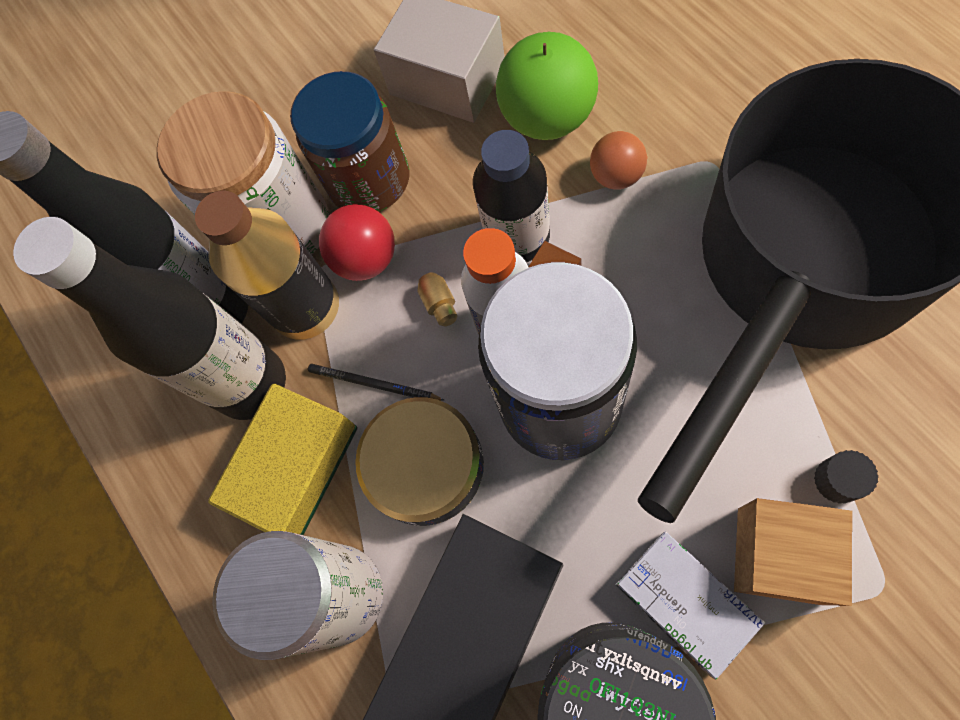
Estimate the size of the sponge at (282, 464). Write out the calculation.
Actual size ≈ 9.1 cm
Endpoints: (252, 525), (314, 402)
Apparent size = √((314 - 252)² + (525 - 402)²) = 138 px
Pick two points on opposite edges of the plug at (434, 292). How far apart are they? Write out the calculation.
Actual size ≈ 4.2 cm
Endpoints: (425, 274), (450, 324)
Apparent size = √((450 - 425)² + (324 - 274)²) = 56 px
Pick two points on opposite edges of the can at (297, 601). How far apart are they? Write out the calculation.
Actual size ≈ 6.4 cm
Endpoints: (284, 531), (308, 652)
Apparent size = √((308 - 284)² + (652 - 531)²) = 123 px
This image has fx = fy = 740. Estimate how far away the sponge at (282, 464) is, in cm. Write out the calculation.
Distance = focal length · actual size / apparent size = 740 · 9.1 / 138 = 48.8 cm
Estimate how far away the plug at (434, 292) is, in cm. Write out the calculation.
Distance = focal length · actual size / apparent size = 740 · 4.2 / 56 = 55.5 cm
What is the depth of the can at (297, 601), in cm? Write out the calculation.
Distance = focal length · actual size / apparent size = 740 · 6.4 / 123 = 38.5 cm
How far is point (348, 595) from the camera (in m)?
0.421
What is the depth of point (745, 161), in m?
0.554
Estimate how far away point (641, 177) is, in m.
0.578
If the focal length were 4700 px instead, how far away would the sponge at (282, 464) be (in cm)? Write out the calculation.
Distance = focal length · actual size / apparent size = 4700 · 9.1 / 138 = 309.9 cm
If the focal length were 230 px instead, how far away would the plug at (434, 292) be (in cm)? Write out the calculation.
Distance = focal length · actual size / apparent size = 230 · 4.2 / 56 = 17.2 cm
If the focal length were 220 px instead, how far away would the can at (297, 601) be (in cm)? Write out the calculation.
Distance = focal length · actual size / apparent size = 220 · 6.4 / 123 = 11.4 cm
